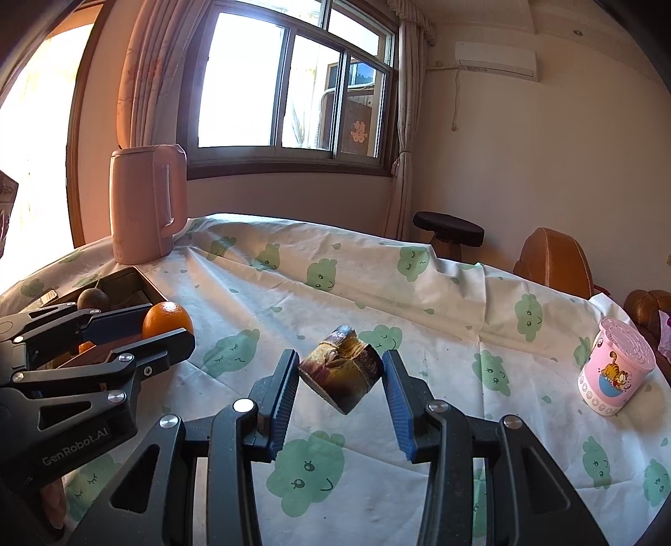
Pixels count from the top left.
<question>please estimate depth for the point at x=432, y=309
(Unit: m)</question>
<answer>0.30 meters</answer>
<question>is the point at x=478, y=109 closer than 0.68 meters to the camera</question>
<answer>nope</answer>
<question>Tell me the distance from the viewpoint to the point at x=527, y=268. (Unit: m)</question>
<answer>1.26 meters</answer>
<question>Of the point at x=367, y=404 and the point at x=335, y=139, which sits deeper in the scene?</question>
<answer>the point at x=335, y=139</answer>
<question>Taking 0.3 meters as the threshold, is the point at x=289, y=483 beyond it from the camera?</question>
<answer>nope</answer>
